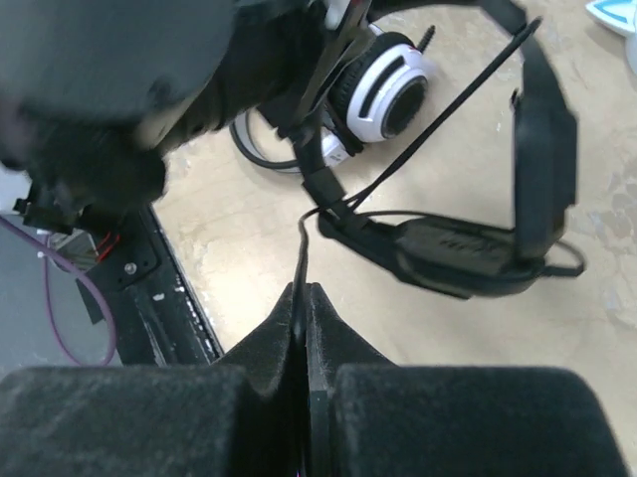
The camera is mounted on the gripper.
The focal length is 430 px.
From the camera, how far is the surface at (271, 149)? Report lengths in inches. ~20.0 in
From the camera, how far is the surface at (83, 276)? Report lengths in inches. ~20.5 in
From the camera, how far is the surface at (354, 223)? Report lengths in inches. ~11.5 in
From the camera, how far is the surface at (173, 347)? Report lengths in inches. ~19.4 in
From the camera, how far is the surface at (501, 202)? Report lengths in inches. ~17.1 in
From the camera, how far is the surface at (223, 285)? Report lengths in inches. ~19.5 in
